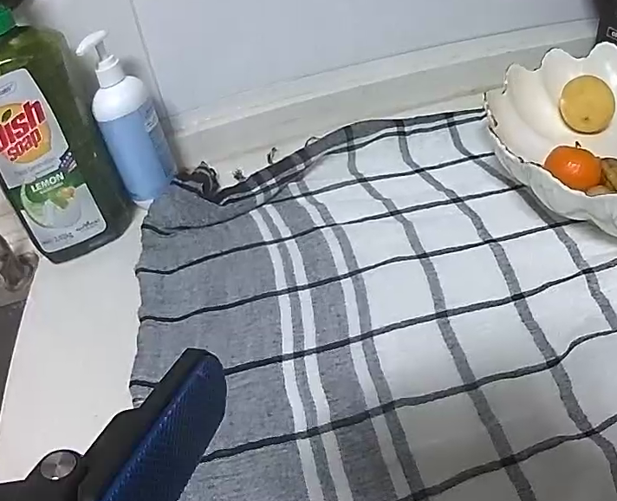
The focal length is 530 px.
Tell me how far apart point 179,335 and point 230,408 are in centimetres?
8.2

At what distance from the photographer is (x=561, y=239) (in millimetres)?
380

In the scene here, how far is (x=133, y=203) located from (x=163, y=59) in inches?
6.02

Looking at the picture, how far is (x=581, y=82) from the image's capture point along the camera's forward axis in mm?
441

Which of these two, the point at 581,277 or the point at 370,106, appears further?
the point at 370,106

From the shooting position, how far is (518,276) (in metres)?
0.366

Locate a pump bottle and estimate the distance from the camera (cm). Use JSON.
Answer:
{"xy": [131, 125], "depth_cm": 48.7}

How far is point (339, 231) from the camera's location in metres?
0.452

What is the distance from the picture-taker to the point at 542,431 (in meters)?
0.274

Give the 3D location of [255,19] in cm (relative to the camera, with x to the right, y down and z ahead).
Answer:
(-6.4, -23.4, 51.5)

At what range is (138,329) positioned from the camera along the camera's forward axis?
426mm

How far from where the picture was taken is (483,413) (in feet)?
0.970

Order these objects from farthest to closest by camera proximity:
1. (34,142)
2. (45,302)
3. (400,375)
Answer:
1. (45,302)
2. (34,142)
3. (400,375)

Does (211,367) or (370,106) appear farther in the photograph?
(370,106)

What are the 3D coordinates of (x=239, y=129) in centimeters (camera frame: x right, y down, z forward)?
(-7.9, -12.9, 57.4)

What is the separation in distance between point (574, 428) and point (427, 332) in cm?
11.9

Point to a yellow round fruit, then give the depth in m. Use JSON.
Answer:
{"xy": [587, 102], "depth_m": 0.433}

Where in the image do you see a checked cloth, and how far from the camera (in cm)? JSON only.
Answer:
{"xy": [451, 348], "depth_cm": 33.7}

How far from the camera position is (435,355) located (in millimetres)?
336

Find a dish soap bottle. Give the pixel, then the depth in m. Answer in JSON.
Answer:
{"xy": [41, 141], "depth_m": 0.438}

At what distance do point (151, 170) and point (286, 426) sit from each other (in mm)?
308
